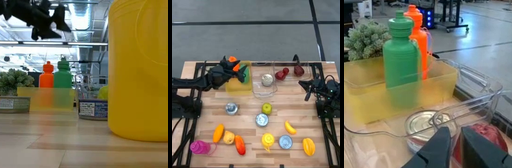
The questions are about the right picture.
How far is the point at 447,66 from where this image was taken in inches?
20.96

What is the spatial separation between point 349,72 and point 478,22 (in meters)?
5.73

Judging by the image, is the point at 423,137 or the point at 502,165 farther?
the point at 423,137

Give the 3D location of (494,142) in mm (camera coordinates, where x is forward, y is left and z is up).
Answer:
(258, -80, -70)

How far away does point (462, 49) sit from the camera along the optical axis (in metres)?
3.84

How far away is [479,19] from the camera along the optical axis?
6.13 m

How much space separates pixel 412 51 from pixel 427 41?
128 millimetres

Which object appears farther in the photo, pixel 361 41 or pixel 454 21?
pixel 454 21

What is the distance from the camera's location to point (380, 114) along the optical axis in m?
0.44

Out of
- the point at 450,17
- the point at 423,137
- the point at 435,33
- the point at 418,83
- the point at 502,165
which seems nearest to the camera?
the point at 502,165

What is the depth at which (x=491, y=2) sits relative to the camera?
23.455 ft

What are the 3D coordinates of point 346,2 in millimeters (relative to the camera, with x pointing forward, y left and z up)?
(1141, 405, 405)

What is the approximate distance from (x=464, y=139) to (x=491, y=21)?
6.45m

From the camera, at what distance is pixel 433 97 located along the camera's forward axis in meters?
0.49

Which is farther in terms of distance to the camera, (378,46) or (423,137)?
(378,46)

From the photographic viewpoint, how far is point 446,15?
553.2cm

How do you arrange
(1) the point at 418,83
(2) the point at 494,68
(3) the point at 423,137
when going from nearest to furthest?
(3) the point at 423,137 → (1) the point at 418,83 → (2) the point at 494,68

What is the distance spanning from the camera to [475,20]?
6105 millimetres

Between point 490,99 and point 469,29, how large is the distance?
5.13m

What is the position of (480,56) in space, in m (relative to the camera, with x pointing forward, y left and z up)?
(3.568, -0.852, 0.439)

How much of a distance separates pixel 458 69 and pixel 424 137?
237 millimetres

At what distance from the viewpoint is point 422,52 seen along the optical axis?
53.6 cm

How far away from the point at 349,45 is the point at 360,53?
0.111 feet
